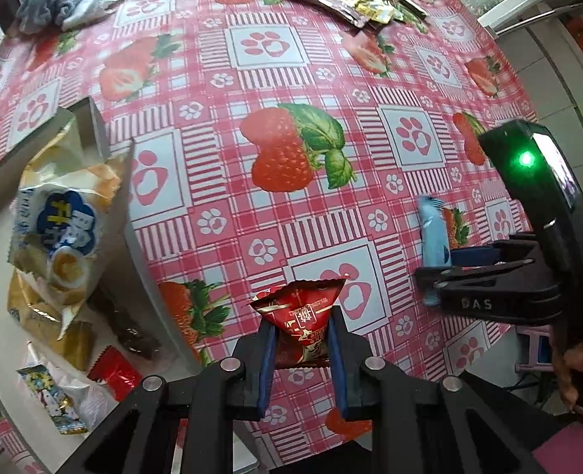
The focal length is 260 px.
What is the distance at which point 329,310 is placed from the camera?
0.108 meters

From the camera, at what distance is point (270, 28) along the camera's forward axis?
211 millimetres

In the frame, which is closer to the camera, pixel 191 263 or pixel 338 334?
pixel 338 334

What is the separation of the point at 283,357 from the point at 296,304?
0.084 ft

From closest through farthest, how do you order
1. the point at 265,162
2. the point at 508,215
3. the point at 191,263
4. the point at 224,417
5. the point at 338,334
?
1. the point at 224,417
2. the point at 338,334
3. the point at 191,263
4. the point at 265,162
5. the point at 508,215

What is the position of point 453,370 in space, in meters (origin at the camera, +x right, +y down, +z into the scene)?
(0.171, 0.140, 0.210)

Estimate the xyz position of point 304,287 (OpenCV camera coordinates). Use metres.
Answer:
(0.005, 0.022, 0.113)

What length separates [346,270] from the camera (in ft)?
0.636

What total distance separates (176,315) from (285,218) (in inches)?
4.05

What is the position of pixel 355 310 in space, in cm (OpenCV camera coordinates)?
(4.9, 5.6, 19.1)

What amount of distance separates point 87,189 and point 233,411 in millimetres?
109

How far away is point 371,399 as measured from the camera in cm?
6.3

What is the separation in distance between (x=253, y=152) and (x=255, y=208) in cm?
4.3

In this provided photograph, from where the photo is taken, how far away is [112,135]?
6.37 inches

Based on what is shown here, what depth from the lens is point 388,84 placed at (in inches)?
9.34

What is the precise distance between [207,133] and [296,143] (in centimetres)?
7.0

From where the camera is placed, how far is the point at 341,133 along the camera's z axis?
0.689 feet

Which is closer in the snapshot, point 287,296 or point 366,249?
point 287,296

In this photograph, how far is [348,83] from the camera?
22.2cm

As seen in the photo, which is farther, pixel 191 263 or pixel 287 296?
pixel 191 263

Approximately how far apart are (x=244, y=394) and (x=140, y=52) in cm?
28.5

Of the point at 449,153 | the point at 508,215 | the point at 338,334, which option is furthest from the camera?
the point at 508,215

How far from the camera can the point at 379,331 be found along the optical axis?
193 millimetres
